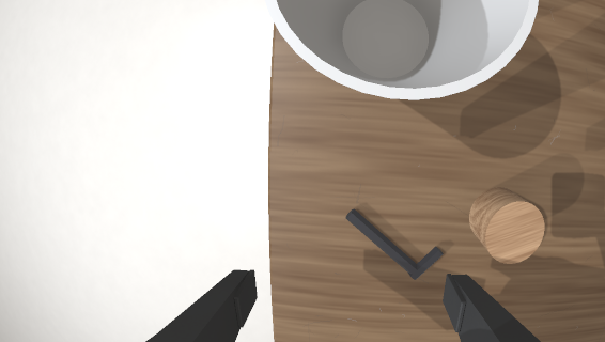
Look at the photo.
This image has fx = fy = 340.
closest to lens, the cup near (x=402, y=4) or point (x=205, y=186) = cup near (x=402, y=4)
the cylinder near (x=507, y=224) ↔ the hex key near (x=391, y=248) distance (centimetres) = 7.1
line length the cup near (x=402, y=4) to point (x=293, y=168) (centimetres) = 11.7
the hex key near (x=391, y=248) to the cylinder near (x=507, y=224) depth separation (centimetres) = 4.1
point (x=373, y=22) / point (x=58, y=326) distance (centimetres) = 177.9
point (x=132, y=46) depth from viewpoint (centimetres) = 87.3
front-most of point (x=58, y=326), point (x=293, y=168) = point (x=293, y=168)
